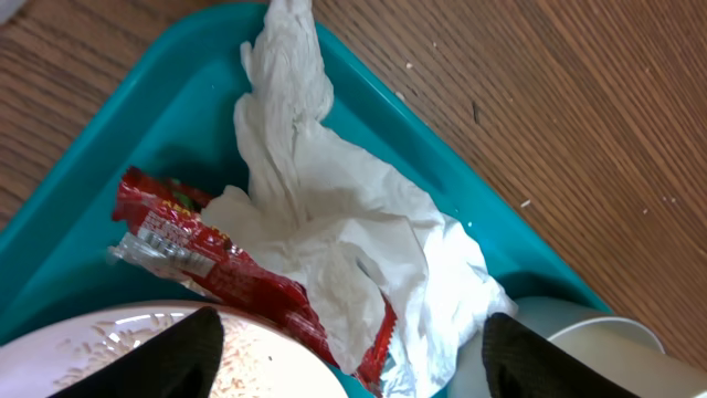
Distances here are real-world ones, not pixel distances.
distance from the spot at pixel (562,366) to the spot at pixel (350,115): 12.7 cm
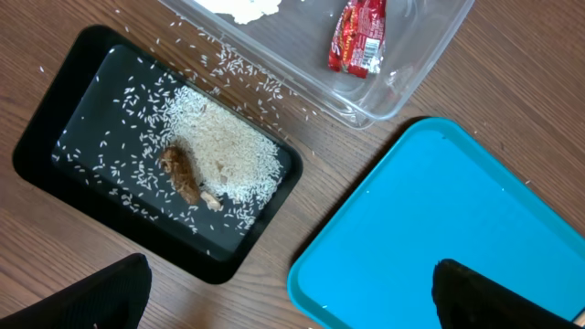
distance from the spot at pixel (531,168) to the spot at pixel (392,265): 22.3 cm
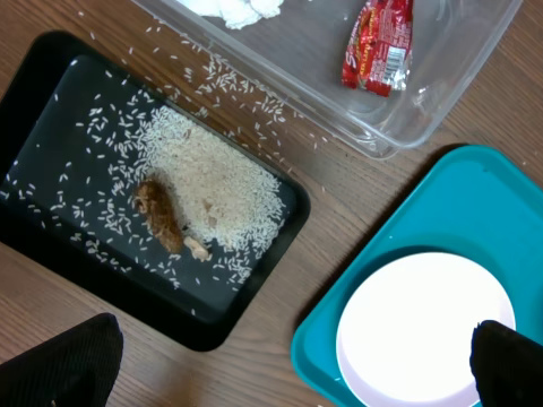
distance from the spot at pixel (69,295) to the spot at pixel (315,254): 25.0 cm
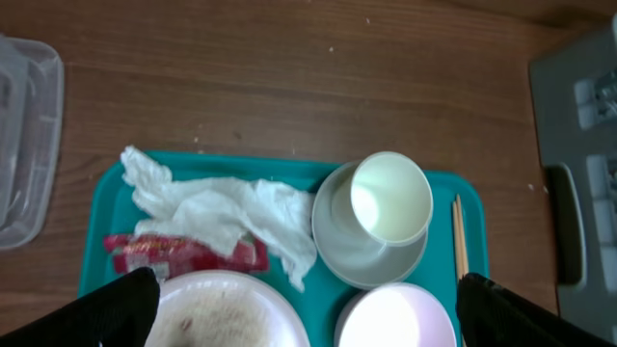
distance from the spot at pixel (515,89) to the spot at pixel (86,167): 52.7 cm
